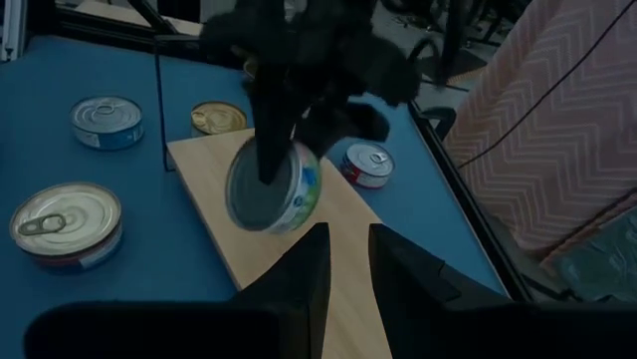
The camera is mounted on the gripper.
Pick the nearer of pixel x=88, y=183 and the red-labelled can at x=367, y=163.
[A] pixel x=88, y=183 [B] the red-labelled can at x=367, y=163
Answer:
A
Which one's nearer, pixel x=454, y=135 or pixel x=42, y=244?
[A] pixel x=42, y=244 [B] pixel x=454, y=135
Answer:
A
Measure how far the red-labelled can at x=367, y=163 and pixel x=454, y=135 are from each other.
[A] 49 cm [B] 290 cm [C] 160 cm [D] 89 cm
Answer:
C
